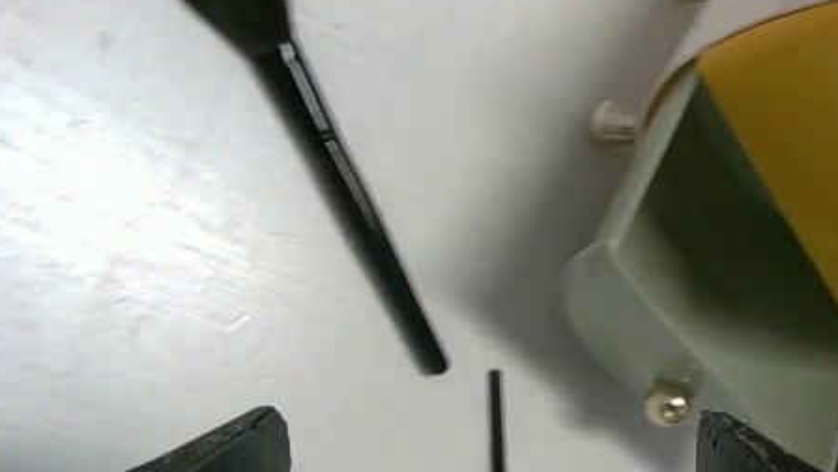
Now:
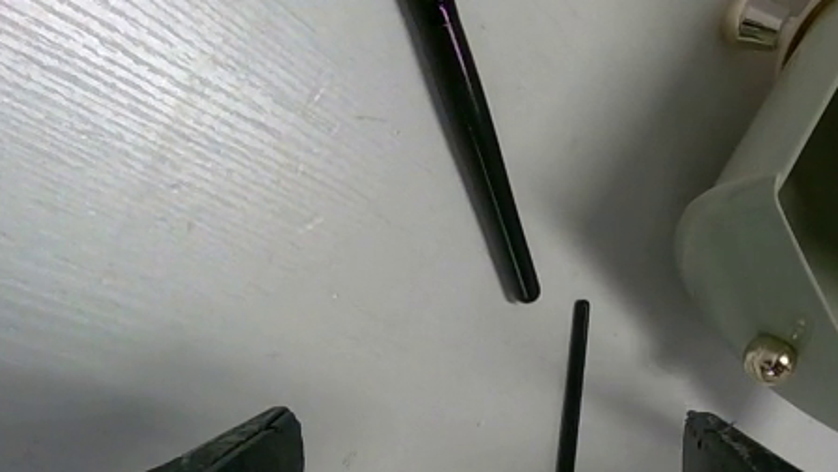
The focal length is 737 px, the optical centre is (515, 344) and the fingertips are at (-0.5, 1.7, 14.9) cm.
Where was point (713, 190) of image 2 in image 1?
[577, 257]
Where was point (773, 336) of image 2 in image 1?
[666, 381]
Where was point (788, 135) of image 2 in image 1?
[625, 205]
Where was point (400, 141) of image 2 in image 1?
[307, 249]
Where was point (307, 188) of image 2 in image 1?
[231, 294]
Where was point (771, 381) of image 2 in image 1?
[671, 421]
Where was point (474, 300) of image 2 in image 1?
[390, 376]
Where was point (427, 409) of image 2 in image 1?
out of view
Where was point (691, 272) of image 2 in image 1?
[582, 333]
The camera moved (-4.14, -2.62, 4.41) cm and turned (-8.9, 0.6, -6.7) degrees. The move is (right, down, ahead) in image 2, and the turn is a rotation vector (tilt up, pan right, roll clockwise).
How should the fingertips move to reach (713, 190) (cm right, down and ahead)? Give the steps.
Same point in image 1: (577, 257)
Lens distortion: small
Corrected for the turn = (577, 257) rotated by (8.9, -0.6, 6.7) degrees = (588, 146)
Shift in x = 588 - 713 = -125 px
Pixels from centre = 588 - 515 = 73 px
Depth = (focal length × move right - pixels from centre × move ahead) / shift = (737 × (-4.14) - 73 × 4.41) / (-125) = (-3051.18 - 321.93) / (-125) = -3373.11 / (-125) = 27.0 cm
Right of the camera = (x - centre x) × depth / focal length = (713 - 515) × 27.0 / 737 = 7.3 cm
Down from the camera = (y - centre y) × depth / focal length = (190 - 344) × 27.0 / 737 = -5.6 cm
Offset = (right, down, depth) - fingertips = (7.3, -5.6, 27.0) - (-0.5, 1.7, 14.9) = (7.8, -7.3, 12.1) cm
If I closed now, would that point be between the fingertips? no
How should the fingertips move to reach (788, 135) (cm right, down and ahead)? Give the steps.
Same point in image 1: (625, 205)
Lens distortion: small
Corrected for the turn = (625, 205) rotated by (8.9, -0.6, 6.7) degrees = (644, 97)
Shift in x = 644 - 788 = -144 px
Pixels from centre = 644 - 515 = 129 px
Depth = (focal length × move right - pixels from centre × move ahead) / shift = (737 × (-4.14) - 129 × 4.41) / (-144) = (-3051.18 - 568.89) / (-144) = -3620.07 / (-144) = 25.1 cm
Right of the camera = (x - centre x) × depth / focal length = (788 - 515) × 25.1 / 737 = 9.3 cm
Down from the camera = (y - centre y) × depth / focal length = (135 - 344) × 25.1 / 737 = -7.1 cm
Offset = (right, down, depth) - fingertips = (9.3, -7.1, 25.1) - (-0.5, 1.7, 14.9) = (9.8, -8.8, 10.2) cm
If I closed now, would that point be between the fingertips? no
